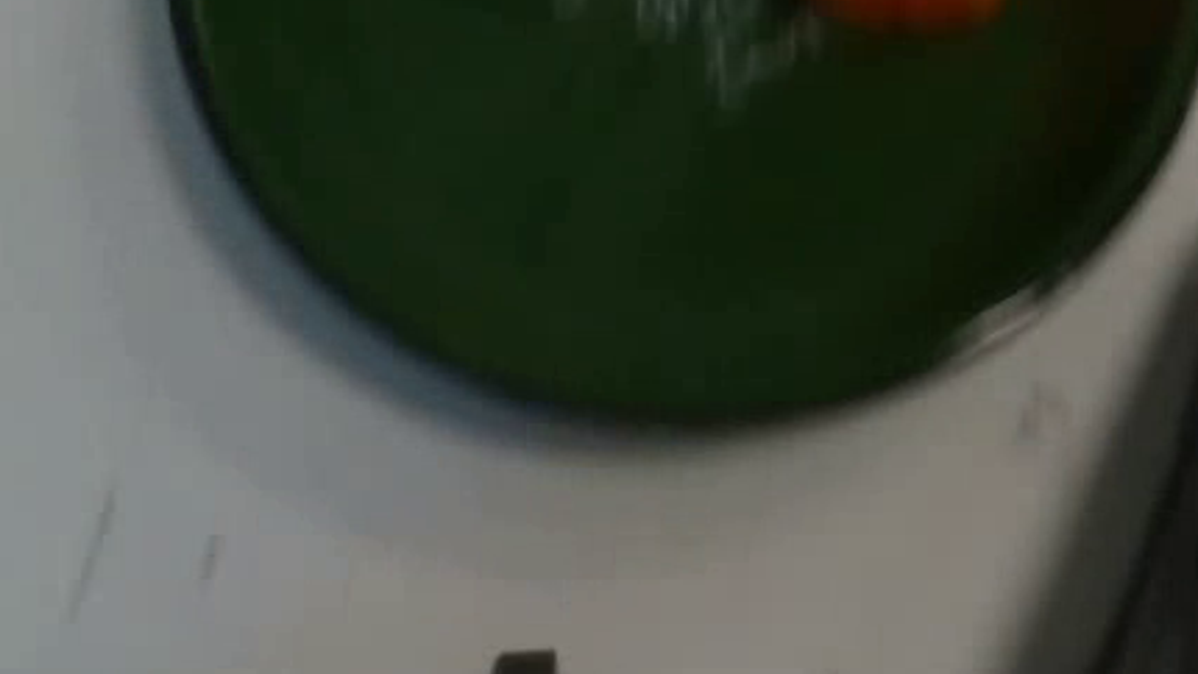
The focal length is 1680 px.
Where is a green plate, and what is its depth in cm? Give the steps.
Position in the image: (580, 157)
Opposite edges: (193, 77), (1196, 77)
Size in pixels = 1196 - 193 = 1003 px
True size ≈ 20.6 cm
Distance = focal length × true size / size in pixels = 1680 × 20.6 / 1003 = 34.5 cm
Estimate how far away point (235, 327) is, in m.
0.36
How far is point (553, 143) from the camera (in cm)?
37.4
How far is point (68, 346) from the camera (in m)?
0.36
